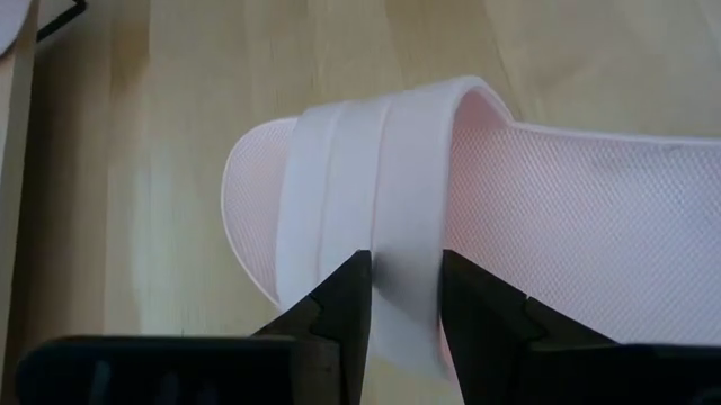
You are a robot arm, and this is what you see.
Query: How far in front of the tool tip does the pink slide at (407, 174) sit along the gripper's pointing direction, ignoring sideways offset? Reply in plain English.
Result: The approach-axis offset between the TCP and the pink slide at (407, 174) is 7 millimetres.
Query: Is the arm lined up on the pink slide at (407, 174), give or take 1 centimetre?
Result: No
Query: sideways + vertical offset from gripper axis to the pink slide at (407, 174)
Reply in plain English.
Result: The sideways and vertical offset from the gripper's axis to the pink slide at (407, 174) is 2 millimetres right and 28 millimetres up.
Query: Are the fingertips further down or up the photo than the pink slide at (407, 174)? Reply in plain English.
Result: In the photo, the fingertips appear further down.
